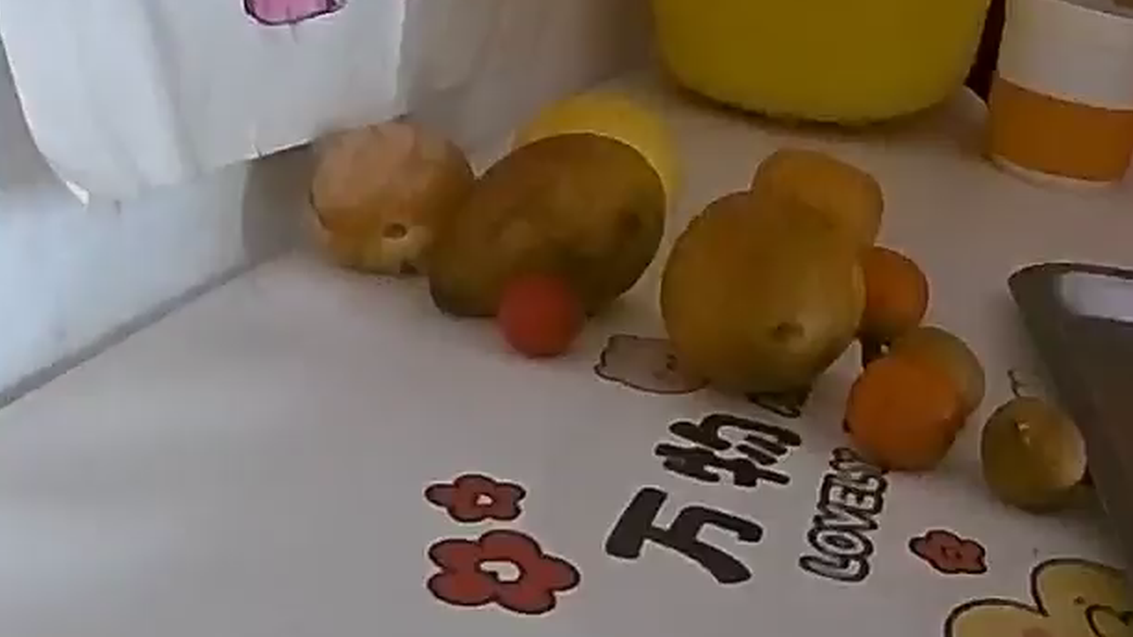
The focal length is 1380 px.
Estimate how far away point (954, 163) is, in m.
0.65
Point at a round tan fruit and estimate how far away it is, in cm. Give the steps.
Location: (759, 286)
Edge pixels: (663, 274), (861, 314)
Apparent size = √((861 - 663)² + (314 - 274)²) = 202 px
Physical size ≈ 5.4 cm
Depth = focal length × physical size / apparent size = 1380 × 5.4 / 202 = 36.9 cm
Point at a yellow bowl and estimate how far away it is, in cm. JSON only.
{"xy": [759, 26], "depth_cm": 61.9}
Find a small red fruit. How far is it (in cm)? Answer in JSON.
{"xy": [543, 319], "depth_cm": 37.4}
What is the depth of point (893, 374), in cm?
34.6
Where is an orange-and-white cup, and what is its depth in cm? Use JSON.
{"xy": [1078, 50], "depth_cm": 61.4}
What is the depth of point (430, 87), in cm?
49.6
